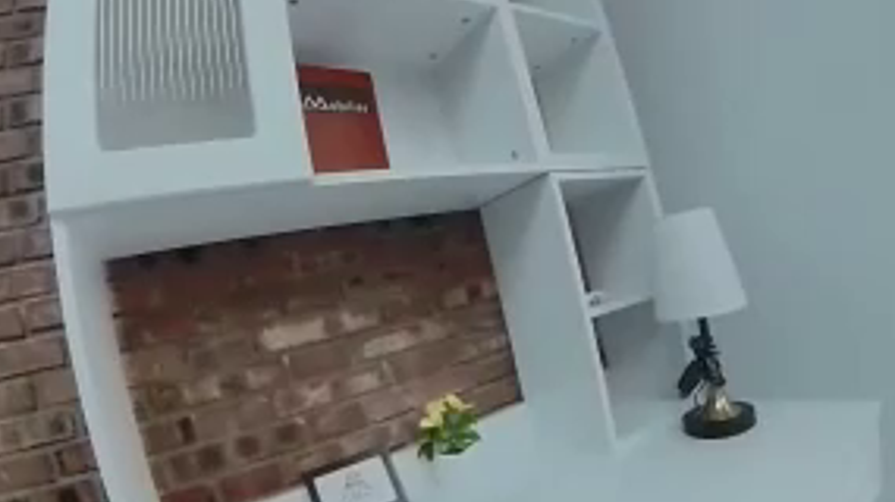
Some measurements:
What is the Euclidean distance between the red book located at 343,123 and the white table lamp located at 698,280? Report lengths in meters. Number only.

0.665

